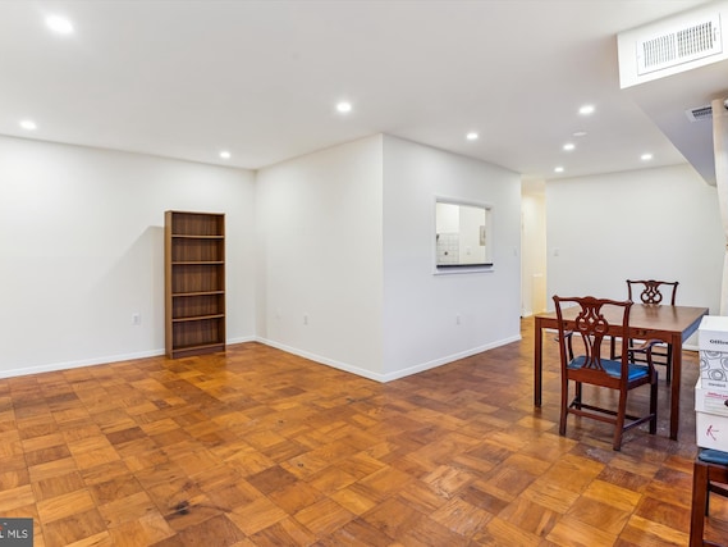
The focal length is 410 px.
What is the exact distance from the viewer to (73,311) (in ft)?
14.8

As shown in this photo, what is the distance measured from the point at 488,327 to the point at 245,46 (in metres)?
4.37

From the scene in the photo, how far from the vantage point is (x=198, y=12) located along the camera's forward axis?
2057 millimetres

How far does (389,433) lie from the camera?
2.87 m

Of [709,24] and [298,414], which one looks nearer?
[709,24]

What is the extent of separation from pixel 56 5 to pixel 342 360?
3.65 metres

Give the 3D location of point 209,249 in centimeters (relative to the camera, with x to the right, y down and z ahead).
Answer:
(-208, -33, 545)

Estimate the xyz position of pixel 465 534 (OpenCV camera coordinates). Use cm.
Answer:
(45, 116, 183)

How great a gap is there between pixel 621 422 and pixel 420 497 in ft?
4.80

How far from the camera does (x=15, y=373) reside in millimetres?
4169

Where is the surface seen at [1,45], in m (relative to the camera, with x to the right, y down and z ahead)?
(-2.12, -1.34, 2.35)

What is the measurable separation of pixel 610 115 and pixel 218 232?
460cm

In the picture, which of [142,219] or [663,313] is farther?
[142,219]

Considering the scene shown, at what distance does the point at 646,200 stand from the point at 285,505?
6.32 metres

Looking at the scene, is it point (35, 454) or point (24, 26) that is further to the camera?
point (35, 454)

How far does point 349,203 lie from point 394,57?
1.96 meters

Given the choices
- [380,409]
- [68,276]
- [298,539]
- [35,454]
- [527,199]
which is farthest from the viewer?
[527,199]

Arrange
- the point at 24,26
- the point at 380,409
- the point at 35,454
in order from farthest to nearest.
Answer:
1. the point at 380,409
2. the point at 35,454
3. the point at 24,26

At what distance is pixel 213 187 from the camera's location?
5.54 meters

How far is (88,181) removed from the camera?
4579mm

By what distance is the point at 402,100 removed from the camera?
3.24 meters

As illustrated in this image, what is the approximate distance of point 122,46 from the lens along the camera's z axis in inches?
93.4

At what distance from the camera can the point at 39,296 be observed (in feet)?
14.1
